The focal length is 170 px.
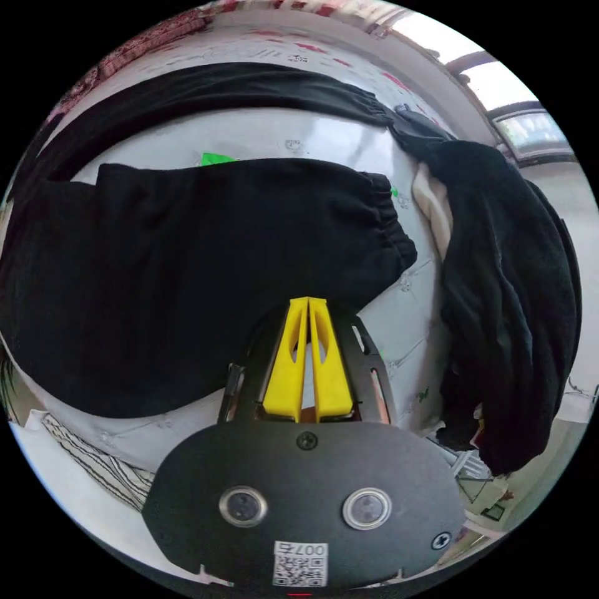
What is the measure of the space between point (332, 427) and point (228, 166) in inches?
8.91

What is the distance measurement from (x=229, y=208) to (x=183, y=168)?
82mm

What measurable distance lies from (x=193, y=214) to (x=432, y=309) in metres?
0.37

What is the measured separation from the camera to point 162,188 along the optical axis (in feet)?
0.39

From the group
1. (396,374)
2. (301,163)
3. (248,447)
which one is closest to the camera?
(248,447)

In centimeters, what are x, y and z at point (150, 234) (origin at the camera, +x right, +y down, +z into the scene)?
(-14.7, -7.1, 12.4)

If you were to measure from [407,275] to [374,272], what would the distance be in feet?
0.28

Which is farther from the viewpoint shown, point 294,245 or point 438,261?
point 438,261

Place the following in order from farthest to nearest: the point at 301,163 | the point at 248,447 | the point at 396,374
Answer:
the point at 396,374 > the point at 301,163 > the point at 248,447

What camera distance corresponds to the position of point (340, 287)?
0.581 ft

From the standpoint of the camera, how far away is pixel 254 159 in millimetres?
148

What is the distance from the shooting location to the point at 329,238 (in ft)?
0.57

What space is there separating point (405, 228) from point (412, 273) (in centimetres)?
7.0

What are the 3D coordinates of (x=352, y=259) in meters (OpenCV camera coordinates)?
(0.056, -0.052, 0.181)

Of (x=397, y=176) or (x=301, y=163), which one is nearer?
(x=301, y=163)

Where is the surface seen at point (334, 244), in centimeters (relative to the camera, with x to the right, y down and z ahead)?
(3.6, -6.6, 17.5)

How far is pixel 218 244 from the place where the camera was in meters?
0.14

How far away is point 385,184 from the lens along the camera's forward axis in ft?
0.64

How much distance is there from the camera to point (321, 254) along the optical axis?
0.17 metres

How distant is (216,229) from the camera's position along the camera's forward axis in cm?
14.2

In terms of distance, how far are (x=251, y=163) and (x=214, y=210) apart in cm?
6.9

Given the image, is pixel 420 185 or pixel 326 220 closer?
pixel 326 220

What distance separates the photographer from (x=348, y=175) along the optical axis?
17.5cm
